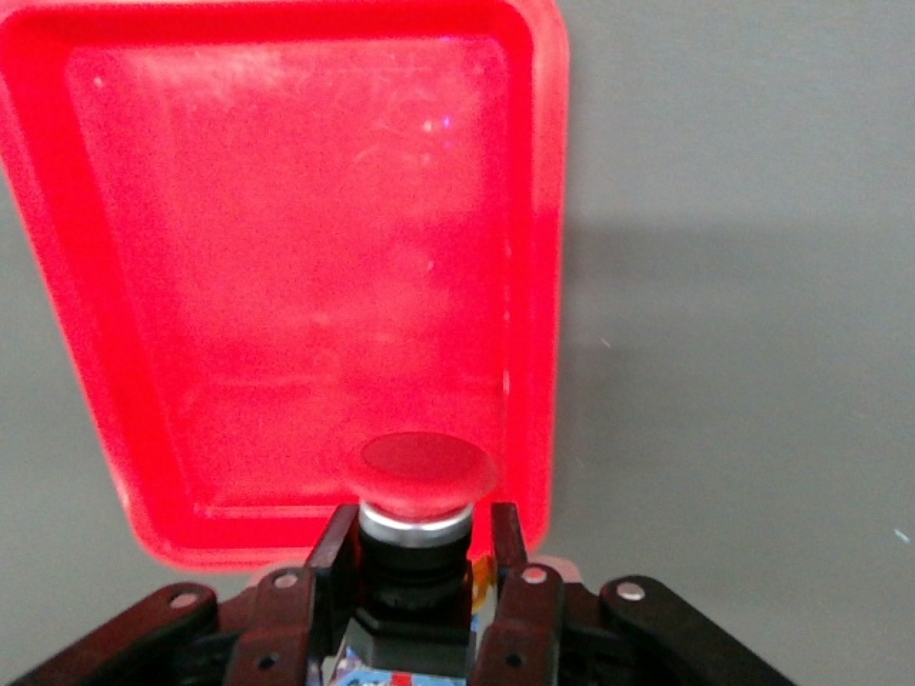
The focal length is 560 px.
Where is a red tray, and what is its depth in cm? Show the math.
Pixel: (288, 257)
Opposite edges: (46, 285), (559, 285)
Size in pixels = 559 - 46 = 513 px
True size ~ 26.9 cm
Depth = focal length * true size / size in pixels = 560 * 26.9 / 513 = 29.4 cm
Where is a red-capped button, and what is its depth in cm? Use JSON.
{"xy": [426, 473], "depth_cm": 13.2}
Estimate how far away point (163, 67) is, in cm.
27.0
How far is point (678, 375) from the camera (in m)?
0.344
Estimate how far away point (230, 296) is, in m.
0.319
